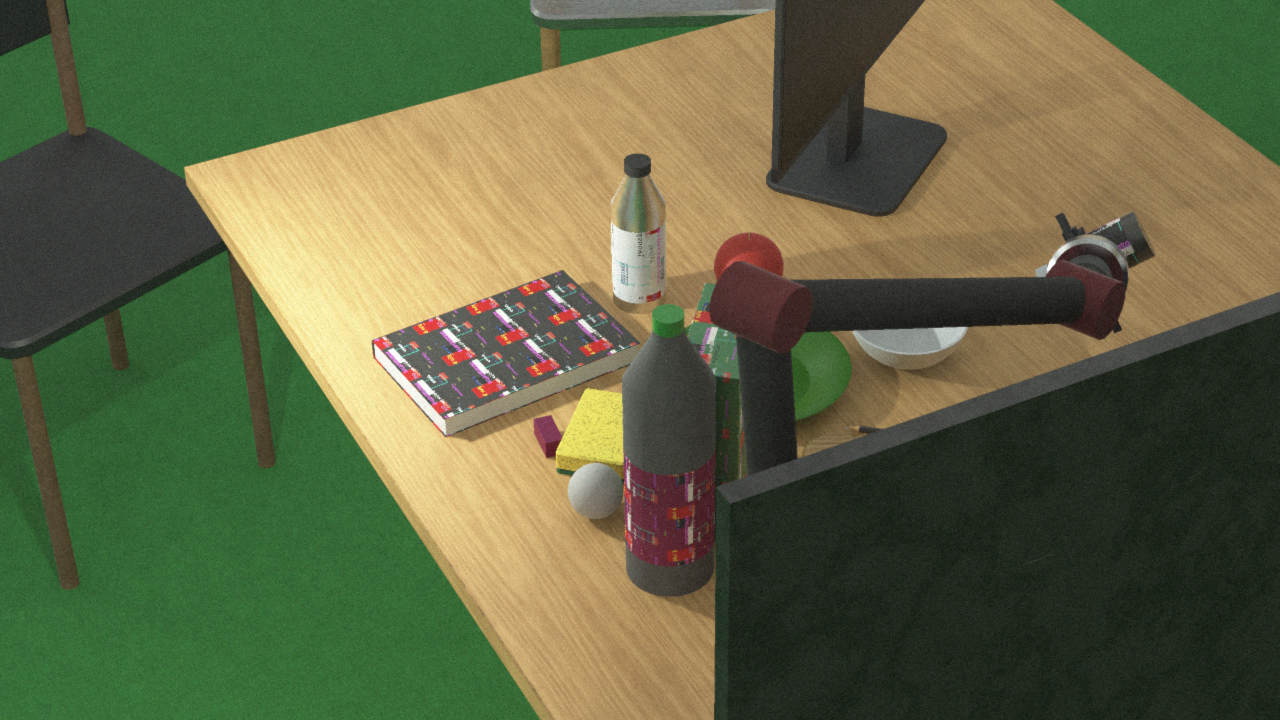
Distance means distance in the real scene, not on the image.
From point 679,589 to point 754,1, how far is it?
187.3 centimetres

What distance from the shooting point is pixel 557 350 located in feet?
8.486

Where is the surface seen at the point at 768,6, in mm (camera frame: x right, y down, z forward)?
(216, -594, 3961)

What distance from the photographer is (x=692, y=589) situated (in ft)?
7.575

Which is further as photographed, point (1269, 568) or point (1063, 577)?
point (1269, 568)

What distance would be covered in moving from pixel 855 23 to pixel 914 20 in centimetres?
46.3

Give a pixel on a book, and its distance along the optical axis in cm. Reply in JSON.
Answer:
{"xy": [504, 352], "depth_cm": 258.5}

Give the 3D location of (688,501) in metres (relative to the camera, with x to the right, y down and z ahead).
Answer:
(0.046, 0.134, 2.237)

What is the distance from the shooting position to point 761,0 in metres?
3.977

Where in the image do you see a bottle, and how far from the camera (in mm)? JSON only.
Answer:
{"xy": [669, 461], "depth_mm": 2203}

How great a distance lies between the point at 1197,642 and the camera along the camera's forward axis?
77.57 inches

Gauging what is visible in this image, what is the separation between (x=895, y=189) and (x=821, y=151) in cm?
12.2

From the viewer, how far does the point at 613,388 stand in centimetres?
257.2

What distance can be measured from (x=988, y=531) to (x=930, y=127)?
4.237 feet

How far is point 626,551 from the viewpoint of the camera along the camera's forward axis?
2.317m

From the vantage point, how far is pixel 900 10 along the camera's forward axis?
2.917 meters

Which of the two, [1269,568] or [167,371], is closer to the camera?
[1269,568]

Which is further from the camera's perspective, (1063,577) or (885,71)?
(885,71)

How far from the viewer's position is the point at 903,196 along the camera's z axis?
285.2 centimetres
